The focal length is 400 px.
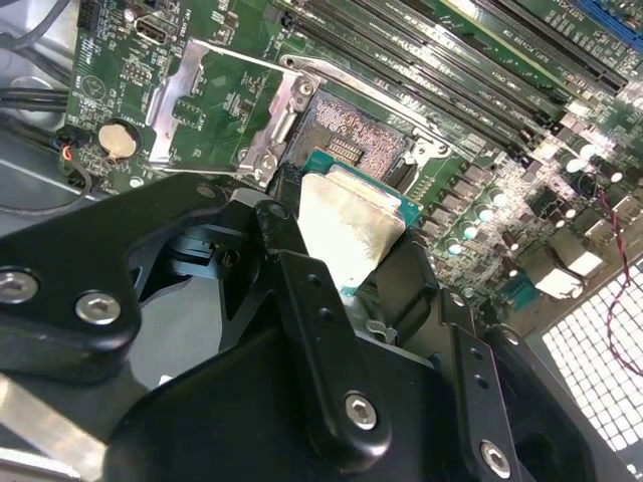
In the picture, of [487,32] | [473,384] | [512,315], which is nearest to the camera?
[473,384]

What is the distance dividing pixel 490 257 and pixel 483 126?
0.307ft

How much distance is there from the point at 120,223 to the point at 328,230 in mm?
80

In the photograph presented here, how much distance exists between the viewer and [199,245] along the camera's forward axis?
0.102 m

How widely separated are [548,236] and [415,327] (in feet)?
0.580

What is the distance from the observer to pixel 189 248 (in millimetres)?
101

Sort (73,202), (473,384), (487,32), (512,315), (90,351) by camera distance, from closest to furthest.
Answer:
(90,351)
(473,384)
(487,32)
(73,202)
(512,315)

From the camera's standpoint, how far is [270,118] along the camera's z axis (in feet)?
0.688

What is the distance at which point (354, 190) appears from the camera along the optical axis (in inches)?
5.50

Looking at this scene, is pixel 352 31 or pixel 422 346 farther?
pixel 352 31

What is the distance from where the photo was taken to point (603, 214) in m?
0.227

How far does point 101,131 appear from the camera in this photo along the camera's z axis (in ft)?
0.696

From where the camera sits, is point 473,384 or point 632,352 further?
point 632,352

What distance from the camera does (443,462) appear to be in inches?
2.74

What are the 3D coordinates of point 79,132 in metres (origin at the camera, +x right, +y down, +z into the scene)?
(-0.130, -0.058, 0.215)

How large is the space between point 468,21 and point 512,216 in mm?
119

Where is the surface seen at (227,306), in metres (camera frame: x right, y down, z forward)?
(-0.024, 0.018, 0.105)

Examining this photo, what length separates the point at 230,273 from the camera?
108 mm

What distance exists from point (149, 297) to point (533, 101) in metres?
0.201

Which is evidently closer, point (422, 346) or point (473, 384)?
point (473, 384)

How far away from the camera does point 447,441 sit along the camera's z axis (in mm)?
72

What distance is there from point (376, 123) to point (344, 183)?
85 millimetres

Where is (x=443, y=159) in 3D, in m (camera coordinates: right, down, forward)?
(0.069, -0.045, 0.222)
